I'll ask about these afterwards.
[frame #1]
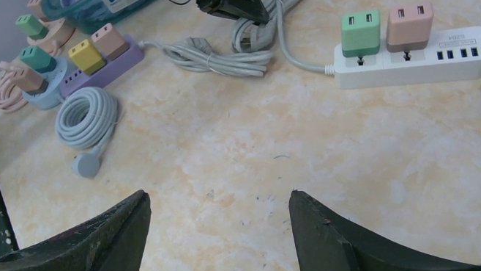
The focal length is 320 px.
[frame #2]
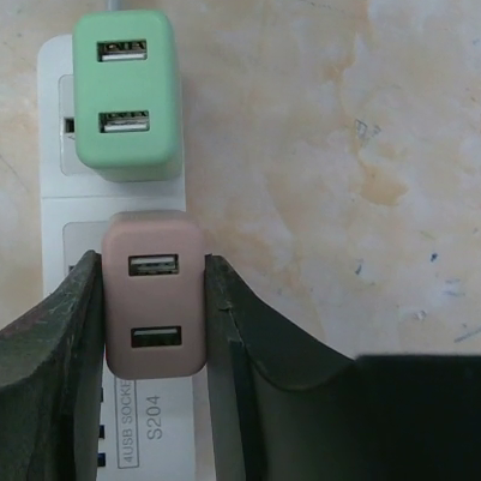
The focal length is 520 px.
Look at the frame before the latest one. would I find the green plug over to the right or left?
right
